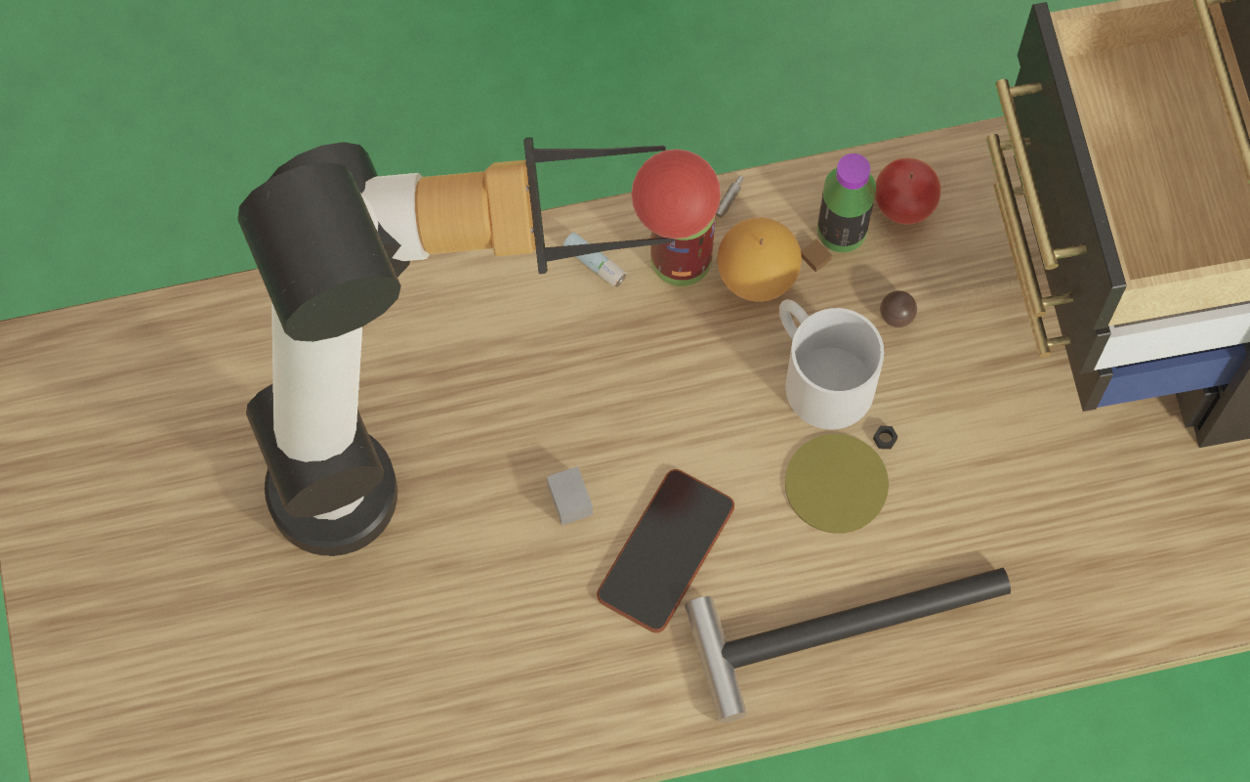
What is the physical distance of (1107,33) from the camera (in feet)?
6.84

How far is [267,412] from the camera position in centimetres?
215.3

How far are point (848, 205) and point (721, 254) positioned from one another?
0.13m

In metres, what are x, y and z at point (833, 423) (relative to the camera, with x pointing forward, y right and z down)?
(2.324, 0.192, 0.030)

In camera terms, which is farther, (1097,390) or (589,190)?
(589,190)

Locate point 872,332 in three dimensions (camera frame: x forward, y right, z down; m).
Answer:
(2.279, 0.223, -0.052)

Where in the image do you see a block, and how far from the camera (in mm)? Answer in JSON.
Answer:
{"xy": [815, 255], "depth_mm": 2388}

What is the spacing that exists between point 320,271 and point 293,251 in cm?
2.7

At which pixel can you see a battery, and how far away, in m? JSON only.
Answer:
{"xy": [599, 263], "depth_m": 2.378}

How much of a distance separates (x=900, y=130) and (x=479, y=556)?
121.4 cm

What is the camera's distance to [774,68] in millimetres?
3324

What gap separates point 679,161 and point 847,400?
14.74 inches

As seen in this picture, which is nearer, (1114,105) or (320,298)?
(320,298)

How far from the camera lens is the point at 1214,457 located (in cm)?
232.8

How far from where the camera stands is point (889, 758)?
3.00 metres

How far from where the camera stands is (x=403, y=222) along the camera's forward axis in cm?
201.0

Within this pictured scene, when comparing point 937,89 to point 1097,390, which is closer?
point 1097,390

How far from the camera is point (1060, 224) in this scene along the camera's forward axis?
2.10 meters

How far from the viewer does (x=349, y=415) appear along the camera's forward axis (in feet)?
6.81
